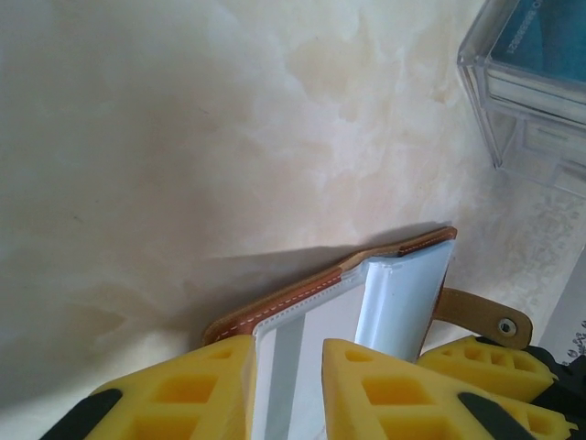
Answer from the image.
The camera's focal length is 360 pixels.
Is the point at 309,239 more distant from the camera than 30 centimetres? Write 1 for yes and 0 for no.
0
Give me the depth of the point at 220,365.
7.4 centimetres
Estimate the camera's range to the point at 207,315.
10.5 centimetres
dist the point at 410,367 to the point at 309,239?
5.8 centimetres
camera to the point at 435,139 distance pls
15.6 centimetres
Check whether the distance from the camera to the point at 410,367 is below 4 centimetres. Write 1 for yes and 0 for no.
0
